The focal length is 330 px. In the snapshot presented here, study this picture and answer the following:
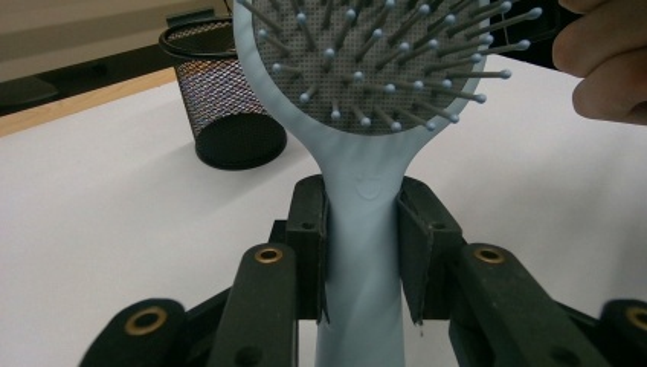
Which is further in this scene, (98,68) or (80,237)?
(98,68)

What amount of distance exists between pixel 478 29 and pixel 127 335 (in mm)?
96

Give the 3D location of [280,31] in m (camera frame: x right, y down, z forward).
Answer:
(-0.011, -0.037, 0.080)

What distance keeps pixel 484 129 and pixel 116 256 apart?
1.083 feet

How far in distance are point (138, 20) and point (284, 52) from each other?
1465 millimetres

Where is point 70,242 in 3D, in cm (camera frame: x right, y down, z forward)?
(-17.0, 3.9, 22.1)

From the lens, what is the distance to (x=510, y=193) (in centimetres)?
25.6

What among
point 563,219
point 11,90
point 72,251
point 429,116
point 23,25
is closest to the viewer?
point 429,116

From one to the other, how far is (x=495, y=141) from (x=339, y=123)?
27.4cm

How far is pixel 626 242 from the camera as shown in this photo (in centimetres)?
22.0

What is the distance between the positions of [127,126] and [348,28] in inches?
12.70

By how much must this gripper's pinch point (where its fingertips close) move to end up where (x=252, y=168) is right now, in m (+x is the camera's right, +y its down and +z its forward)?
(-0.070, -0.020, 0.166)

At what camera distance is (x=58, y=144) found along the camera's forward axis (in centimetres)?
30.4

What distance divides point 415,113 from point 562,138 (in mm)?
304

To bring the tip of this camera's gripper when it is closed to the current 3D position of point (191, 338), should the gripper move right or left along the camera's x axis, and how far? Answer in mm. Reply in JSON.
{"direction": "left", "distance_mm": 35}

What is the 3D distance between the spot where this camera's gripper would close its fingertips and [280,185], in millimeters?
157

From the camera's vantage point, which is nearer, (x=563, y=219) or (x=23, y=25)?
(x=563, y=219)

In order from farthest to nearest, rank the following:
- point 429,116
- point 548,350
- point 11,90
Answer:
point 11,90 → point 429,116 → point 548,350

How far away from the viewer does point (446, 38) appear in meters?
0.081

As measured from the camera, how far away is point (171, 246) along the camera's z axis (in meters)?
0.218

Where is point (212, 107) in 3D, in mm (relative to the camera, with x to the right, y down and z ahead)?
(-83, -57, 247)

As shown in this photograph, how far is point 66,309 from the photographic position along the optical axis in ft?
0.607

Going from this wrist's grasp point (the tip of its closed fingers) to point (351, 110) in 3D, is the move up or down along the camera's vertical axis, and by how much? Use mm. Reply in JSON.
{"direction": "up", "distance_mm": 26}

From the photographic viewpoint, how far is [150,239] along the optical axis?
0.223 metres

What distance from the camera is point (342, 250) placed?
9.0cm

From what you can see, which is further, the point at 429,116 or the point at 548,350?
the point at 429,116

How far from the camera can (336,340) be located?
0.089m
